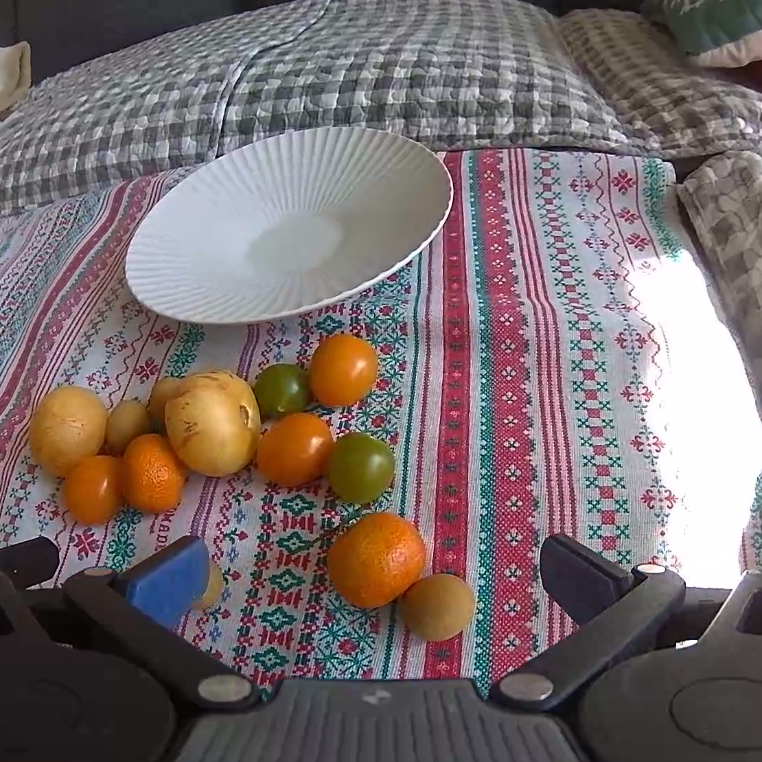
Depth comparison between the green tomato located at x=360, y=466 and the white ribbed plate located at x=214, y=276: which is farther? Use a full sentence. Between the green tomato located at x=360, y=466 and the white ribbed plate located at x=214, y=276, the greater distance from the camera belongs to the white ribbed plate.
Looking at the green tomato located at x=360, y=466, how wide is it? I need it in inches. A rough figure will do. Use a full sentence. The green tomato located at x=360, y=466 is approximately 1 inch in width.
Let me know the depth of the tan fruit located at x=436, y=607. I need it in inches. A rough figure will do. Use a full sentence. The photo places the tan fruit located at x=436, y=607 at a depth of 7 inches.
